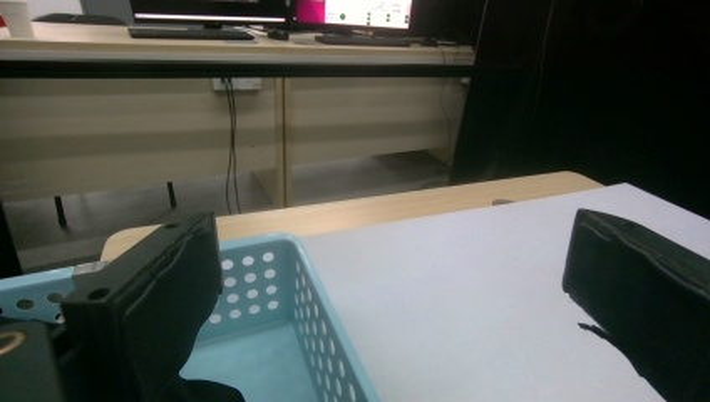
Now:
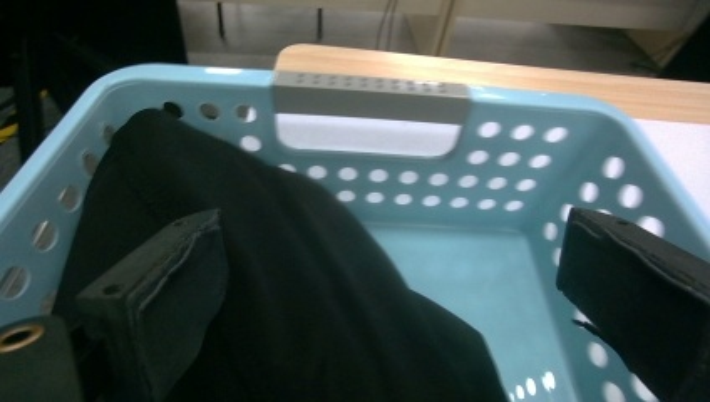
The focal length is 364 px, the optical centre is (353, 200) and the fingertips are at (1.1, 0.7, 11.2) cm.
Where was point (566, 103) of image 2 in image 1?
[267, 238]
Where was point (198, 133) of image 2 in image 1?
[16, 321]
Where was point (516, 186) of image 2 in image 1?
[266, 292]
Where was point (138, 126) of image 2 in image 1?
out of view
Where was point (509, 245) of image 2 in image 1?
[282, 331]
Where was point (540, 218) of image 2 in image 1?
[291, 307]
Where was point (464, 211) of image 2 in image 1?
[244, 318]
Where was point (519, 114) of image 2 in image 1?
[242, 251]
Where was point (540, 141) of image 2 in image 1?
[262, 262]
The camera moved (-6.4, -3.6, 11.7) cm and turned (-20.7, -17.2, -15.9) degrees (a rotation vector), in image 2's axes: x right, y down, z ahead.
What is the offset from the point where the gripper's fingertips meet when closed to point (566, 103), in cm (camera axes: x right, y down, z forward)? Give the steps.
Same point in image 1: (267, 238)
Lens distortion: small
Without the rotation = (267, 238) rotated by (20.7, 17.2, 15.9) degrees = (388, 95)
Parallax in x = 388 − 566 = -178 px
Pixels from centre = 388 − 353 = 35 px
Depth = (focal length × move right − pixels from centre × move ahead) ÷ parallax = (364 × (-6.4) − 35 × 11.7) ÷ (-178) = (-2329.6 − 409.5) ÷ (-178) = -2739.1 ÷ (-178) = 15.4 cm
Right of the camera = (x − centre x) × depth ÷ focal length = (566 − 353) × 15.4 ÷ 364 = 9.0 cm
Down from the camera = (y − centre y) × depth ÷ focal length = (103 − 200) × 15.4 ÷ 364 = -4.1 cm
From the fingertips = (right, down, depth) − fingertips = (9.0, -4.1, 15.4) − (1.1, 0.7, 11.2) = (7.9, -4.8, 4.2) cm
Between the fingers? no
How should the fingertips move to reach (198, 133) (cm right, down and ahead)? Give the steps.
Same point in image 1: (16, 321)
Lens distortion: small, but the point shifts too little to triangulate reliably
Depth ≈ 14.8 cm
Right of the camera = (x − centre x) × depth ÷ focal length = (198 − 353) × 14.8 ÷ 364 = -6.3 cm
Down from the camera = (y − centre y) × depth ÷ focal length = (133 − 200) × 14.8 ÷ 364 = -2.7 cm
From the fingertips = (right, down, depth) − fingertips = (-6.3, -2.7, 14.8) − (1.1, 0.7, 11.2) = (-7.4, -3.4, 3.6) cm
Between the fingers? no
